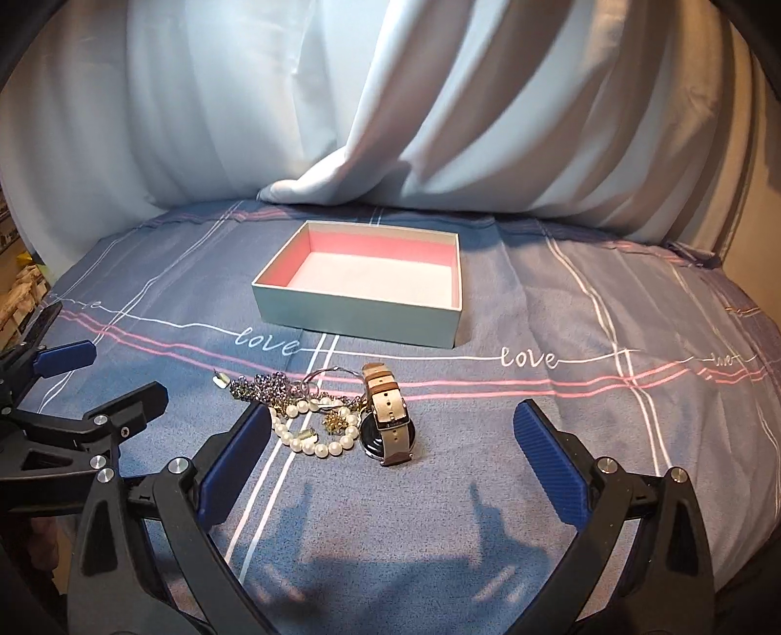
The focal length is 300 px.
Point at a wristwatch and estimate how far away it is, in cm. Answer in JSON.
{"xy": [386, 402], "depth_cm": 17.0}
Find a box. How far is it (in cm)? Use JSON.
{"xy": [345, 279], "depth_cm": 36.5}
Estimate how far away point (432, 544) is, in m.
0.14
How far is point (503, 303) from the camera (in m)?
0.32
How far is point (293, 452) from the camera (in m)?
0.19
